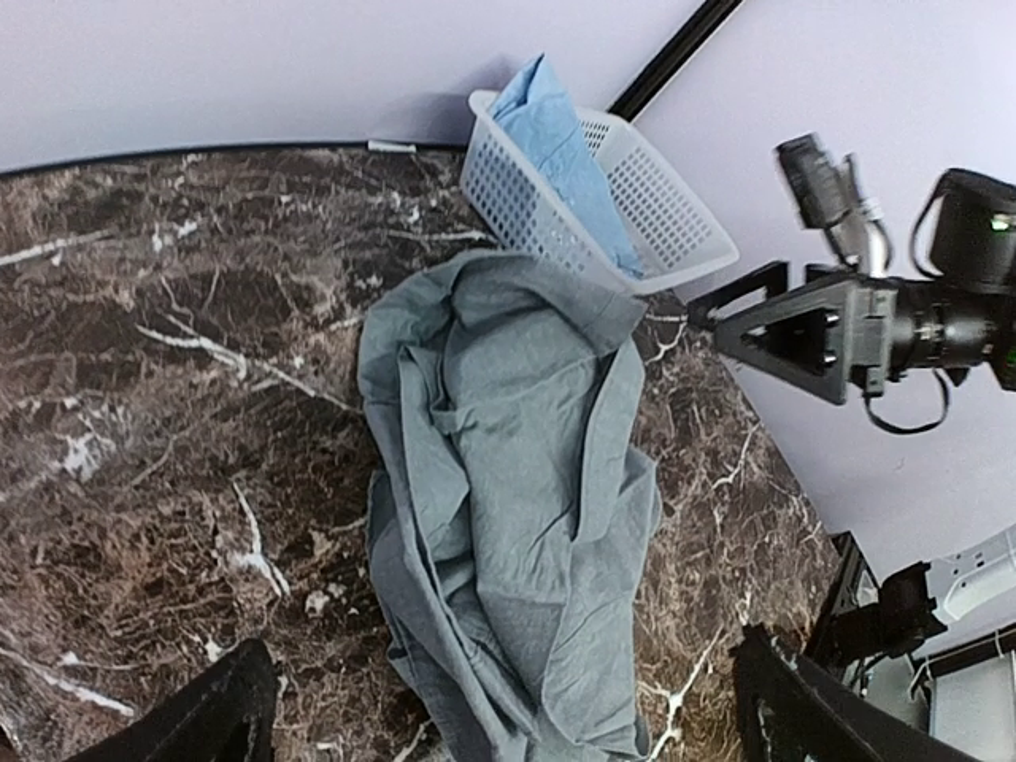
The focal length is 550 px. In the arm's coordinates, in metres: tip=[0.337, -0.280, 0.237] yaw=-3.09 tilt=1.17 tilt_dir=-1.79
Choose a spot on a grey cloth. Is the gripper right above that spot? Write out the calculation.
Grey cloth: pixel (513, 516)
Spot straight below the gripper: (285, 707)
Gap right in the picture ≈ 0.108 m
Gap up in the picture ≈ 0.123 m
Picture right, in the arm's axes = (cos(yaw), sin(yaw)) = (cos(-3.09), sin(-3.09)) = (-0.999, -0.052)
Picture up, in the arm's axes = (-sin(yaw), cos(yaw)) = (0.052, -0.999)
Move = gap right × picture right + gap up × picture up = 0.108 × (-0.999, -0.052) + 0.123 × (0.052, -0.999) = (-0.101, -0.128) m
Target = tip + move = (0.337, -0.280) + (-0.101, -0.128) = (0.236, -0.408) m
Length of the move = √((-0.101)² + (-0.128)²) = 0.163 m
Lined up (within 0.02 m)? 0.163 ≥ 0.02, so no
